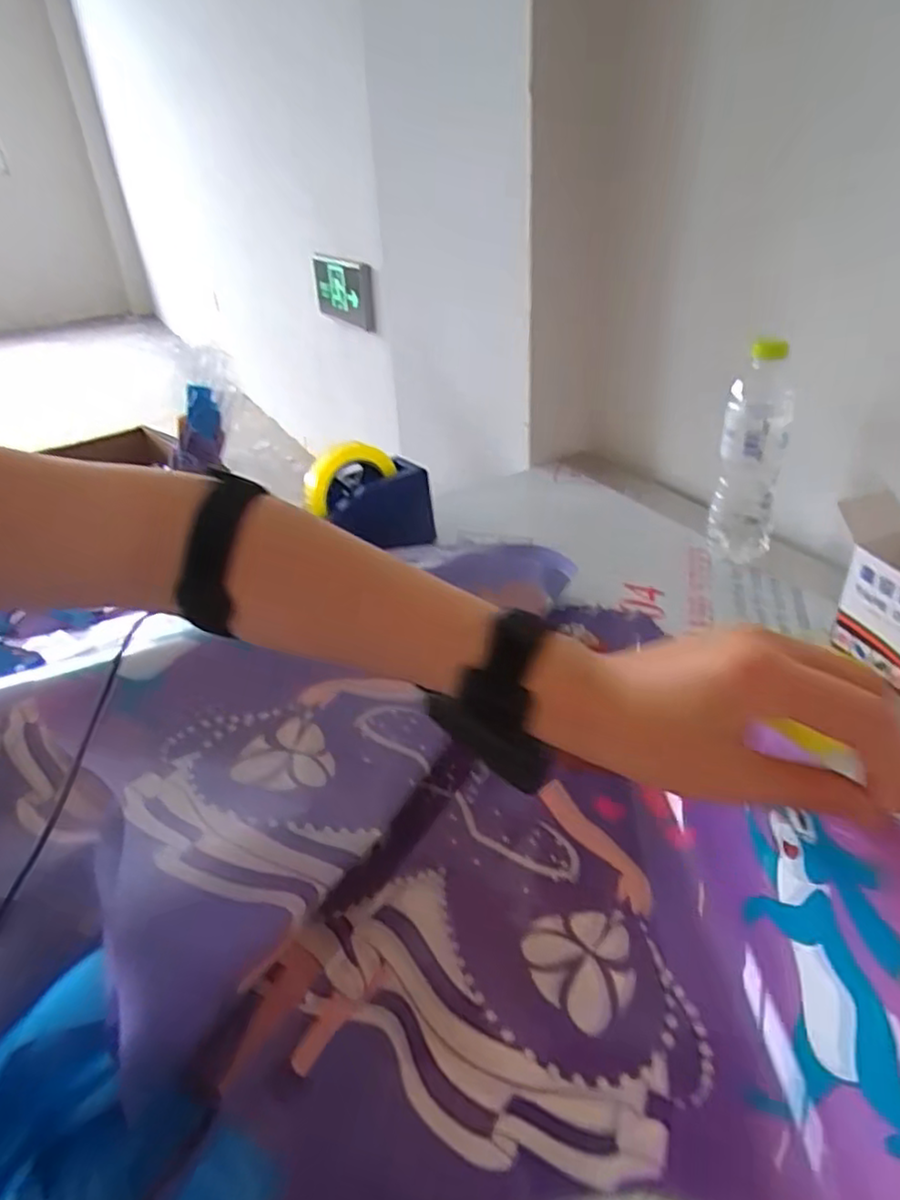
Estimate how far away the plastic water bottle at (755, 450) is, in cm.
68.9
